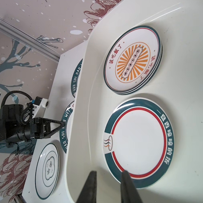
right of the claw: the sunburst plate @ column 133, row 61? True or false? True
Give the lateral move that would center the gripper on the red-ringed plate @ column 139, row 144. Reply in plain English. With respect to the gripper tips, the lateral displacement of the red-ringed plate @ column 139, row 144 is 7.2 cm right.
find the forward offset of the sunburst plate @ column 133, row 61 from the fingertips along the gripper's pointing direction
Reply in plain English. The remaining forward travel before the fingers are even with the sunburst plate @ column 133, row 61 is 30.9 cm.
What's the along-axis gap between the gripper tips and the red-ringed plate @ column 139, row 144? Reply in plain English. Measured along the approach axis, the fingertips are short of the red-ringed plate @ column 139, row 144 by 16.4 cm.
